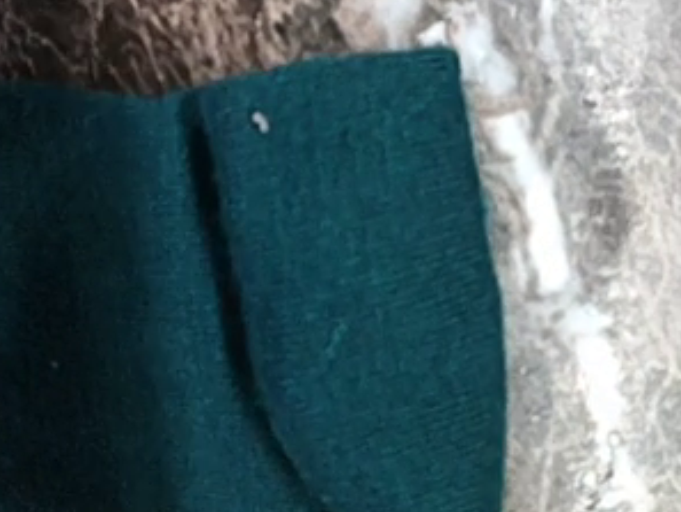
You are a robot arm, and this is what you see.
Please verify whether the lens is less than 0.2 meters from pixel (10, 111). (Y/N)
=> Y.
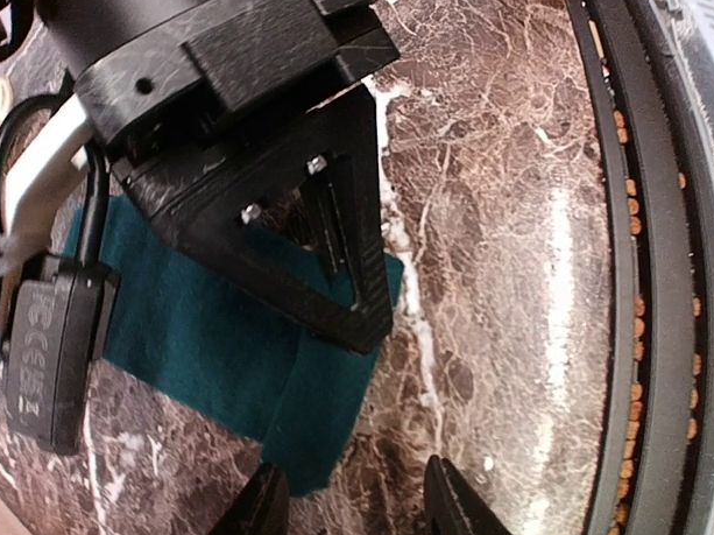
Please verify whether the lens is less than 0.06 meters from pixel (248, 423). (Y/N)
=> N.
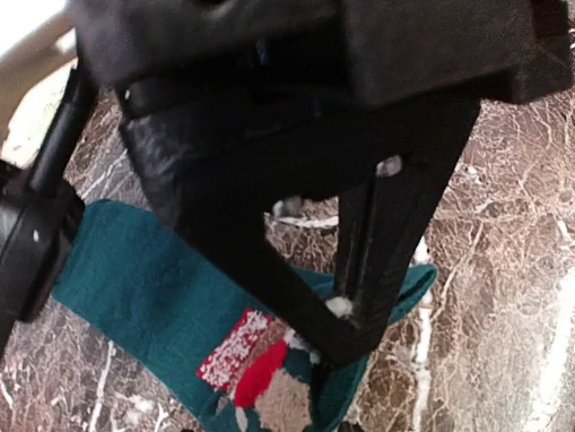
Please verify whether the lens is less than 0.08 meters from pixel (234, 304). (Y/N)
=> N.
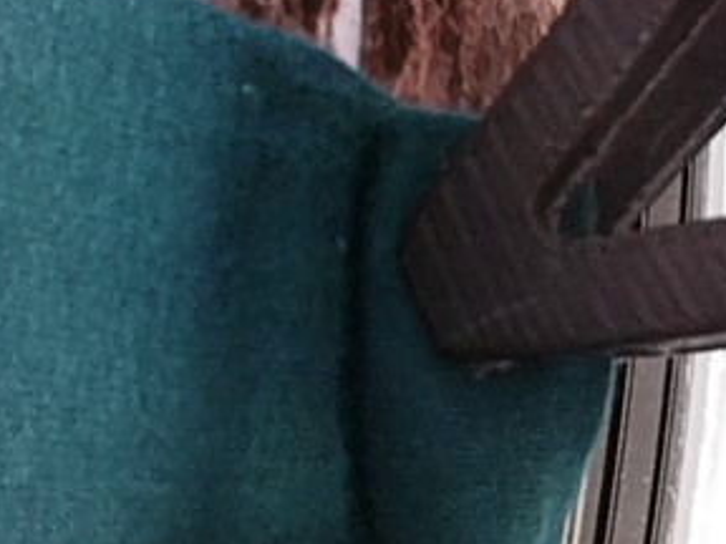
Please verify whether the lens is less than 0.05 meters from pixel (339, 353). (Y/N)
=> N.
